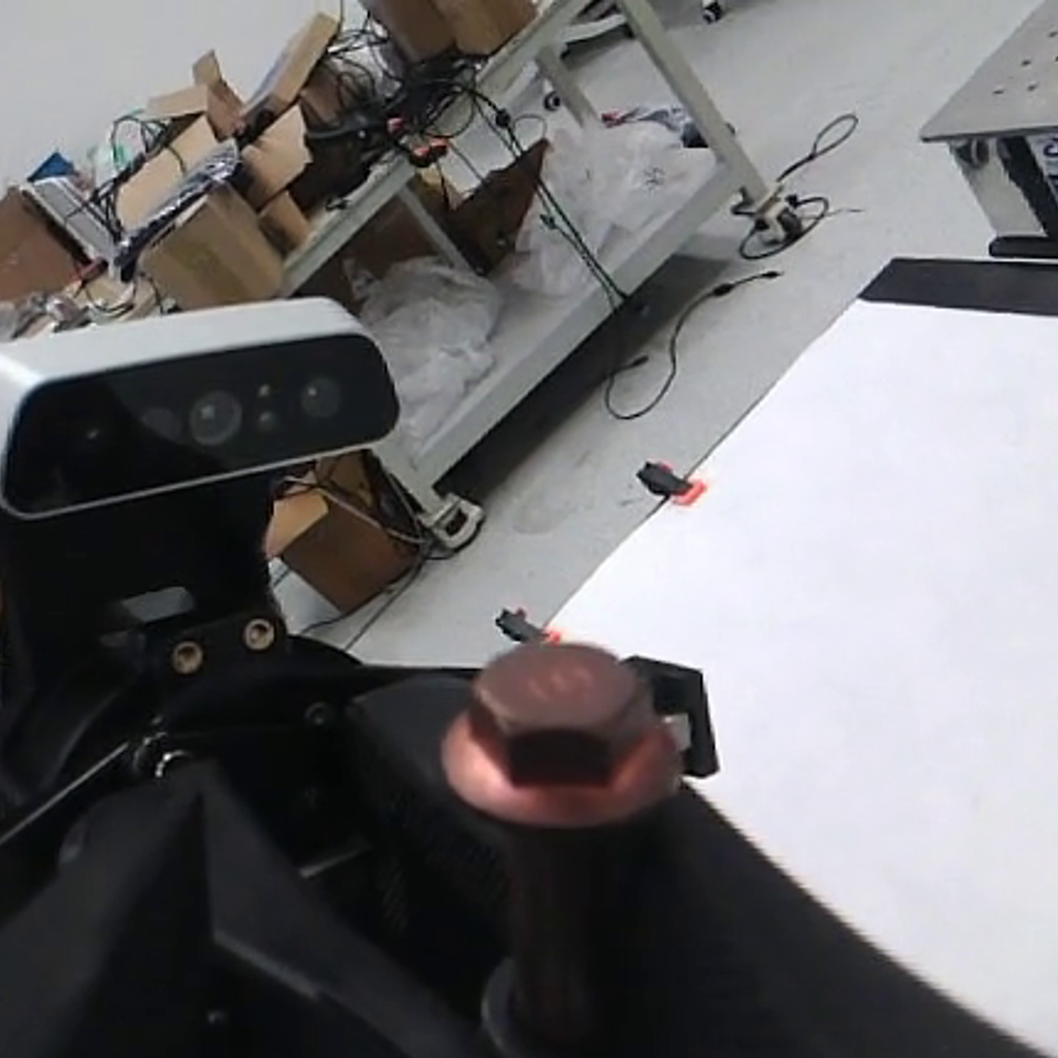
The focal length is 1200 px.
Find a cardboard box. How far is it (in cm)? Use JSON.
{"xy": [215, 260], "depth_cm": 234.4}
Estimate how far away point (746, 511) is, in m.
0.705
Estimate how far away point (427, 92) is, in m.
2.569
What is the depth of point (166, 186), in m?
3.001
